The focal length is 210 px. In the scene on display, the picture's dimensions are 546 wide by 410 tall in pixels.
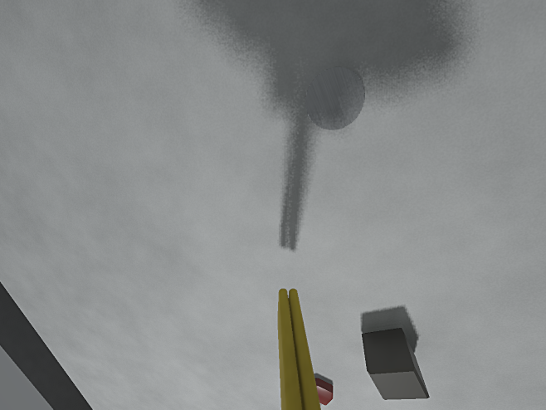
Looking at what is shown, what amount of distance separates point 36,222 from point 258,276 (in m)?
0.20

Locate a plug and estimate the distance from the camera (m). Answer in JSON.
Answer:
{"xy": [324, 391], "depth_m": 0.169}

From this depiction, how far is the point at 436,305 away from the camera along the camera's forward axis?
124 millimetres

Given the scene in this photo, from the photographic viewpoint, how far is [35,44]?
0.12 meters

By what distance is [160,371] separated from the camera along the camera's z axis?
0.766 ft

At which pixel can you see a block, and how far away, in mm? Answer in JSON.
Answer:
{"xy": [393, 365], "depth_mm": 120}

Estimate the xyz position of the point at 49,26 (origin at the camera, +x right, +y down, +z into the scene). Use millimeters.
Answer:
(-120, -96, 113)

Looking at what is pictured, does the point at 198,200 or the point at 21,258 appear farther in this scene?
the point at 21,258

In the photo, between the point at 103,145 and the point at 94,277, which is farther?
the point at 94,277

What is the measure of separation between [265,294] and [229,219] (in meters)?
0.06

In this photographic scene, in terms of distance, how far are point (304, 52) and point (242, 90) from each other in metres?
0.03

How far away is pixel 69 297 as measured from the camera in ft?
0.72

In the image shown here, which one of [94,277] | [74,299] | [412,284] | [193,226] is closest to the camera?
[412,284]

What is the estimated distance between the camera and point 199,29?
97 mm

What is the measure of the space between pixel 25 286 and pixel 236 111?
306 mm

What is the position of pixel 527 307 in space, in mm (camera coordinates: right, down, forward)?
(131, 53, 112)

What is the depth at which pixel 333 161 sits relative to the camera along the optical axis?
106 mm

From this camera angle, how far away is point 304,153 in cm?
10.8

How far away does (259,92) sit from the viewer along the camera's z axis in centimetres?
10.1
